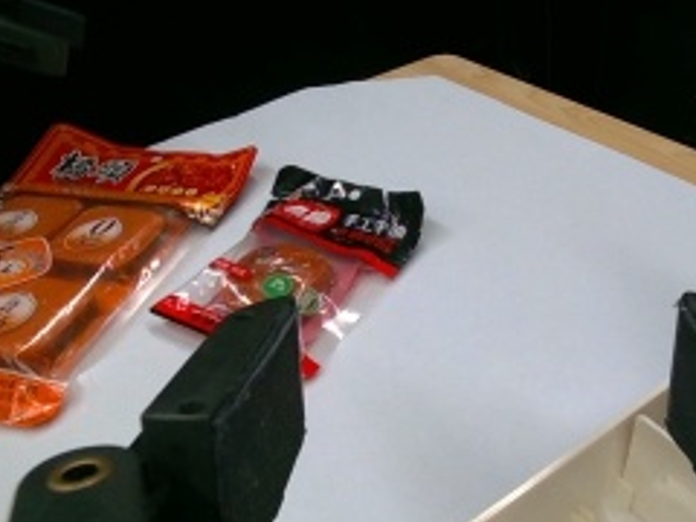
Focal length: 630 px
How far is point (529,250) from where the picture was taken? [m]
0.38 m
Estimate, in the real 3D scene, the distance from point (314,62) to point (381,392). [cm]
125 cm
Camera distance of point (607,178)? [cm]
44 cm
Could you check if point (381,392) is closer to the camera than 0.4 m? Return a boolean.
True
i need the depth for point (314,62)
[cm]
145 cm
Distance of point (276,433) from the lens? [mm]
85 mm
